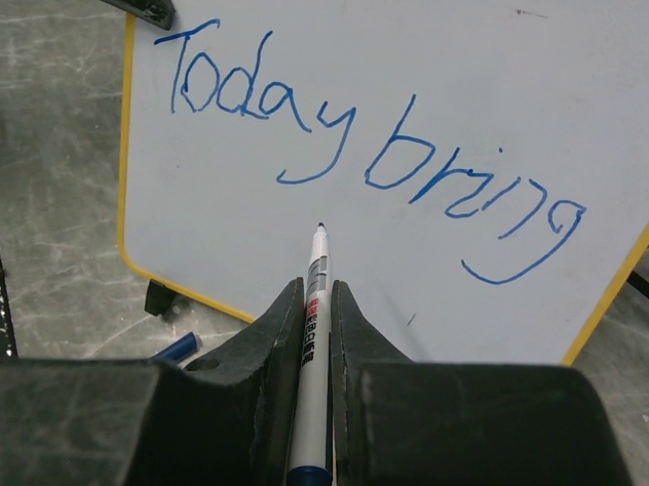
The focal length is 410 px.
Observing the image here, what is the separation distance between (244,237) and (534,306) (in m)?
0.204

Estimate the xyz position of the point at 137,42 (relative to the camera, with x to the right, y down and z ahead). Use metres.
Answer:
(-0.128, -0.137, 0.276)

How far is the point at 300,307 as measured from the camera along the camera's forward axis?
12.6 cm

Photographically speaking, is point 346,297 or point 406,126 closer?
point 346,297

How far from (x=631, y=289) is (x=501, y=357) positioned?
16.8cm

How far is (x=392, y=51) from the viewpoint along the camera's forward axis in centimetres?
23.0

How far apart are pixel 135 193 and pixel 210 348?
0.139 meters

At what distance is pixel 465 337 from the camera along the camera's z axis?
273 millimetres

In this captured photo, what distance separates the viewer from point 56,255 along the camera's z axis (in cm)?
37.8

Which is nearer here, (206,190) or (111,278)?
(206,190)

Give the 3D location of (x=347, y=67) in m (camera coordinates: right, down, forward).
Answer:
(0.014, -0.106, 0.241)

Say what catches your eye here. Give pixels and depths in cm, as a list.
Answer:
- blue marker (312, 351): 11.3 cm

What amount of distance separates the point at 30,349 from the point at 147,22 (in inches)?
11.09

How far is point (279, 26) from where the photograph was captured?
9.65 inches

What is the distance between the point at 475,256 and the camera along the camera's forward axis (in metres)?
0.254

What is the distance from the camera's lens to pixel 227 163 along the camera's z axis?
11.26 inches

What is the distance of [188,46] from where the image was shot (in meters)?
0.267
